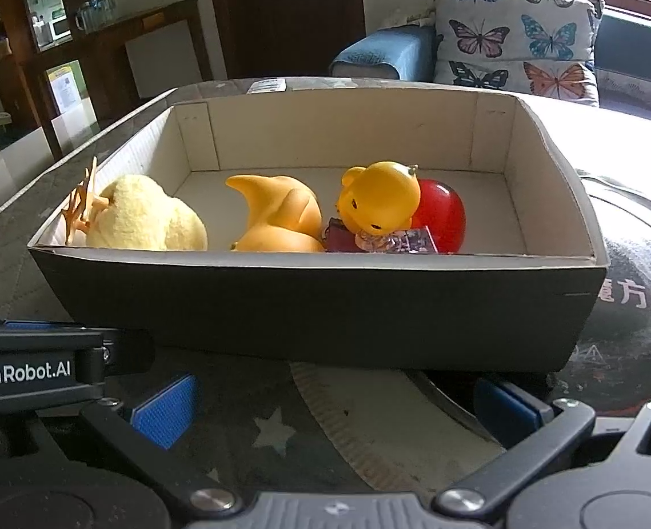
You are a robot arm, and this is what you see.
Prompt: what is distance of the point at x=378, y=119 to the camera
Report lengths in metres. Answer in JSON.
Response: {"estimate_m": 0.314}

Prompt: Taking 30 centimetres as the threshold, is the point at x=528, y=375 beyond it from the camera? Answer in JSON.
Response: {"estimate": false}

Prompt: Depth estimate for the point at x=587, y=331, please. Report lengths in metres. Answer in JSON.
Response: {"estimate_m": 0.217}

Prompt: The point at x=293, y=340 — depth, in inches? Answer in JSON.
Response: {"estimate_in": 8.2}

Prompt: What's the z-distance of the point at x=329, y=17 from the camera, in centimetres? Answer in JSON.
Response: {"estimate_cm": 201.8}

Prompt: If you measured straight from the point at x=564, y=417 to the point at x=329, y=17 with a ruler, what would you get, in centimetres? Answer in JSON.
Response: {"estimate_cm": 237.1}

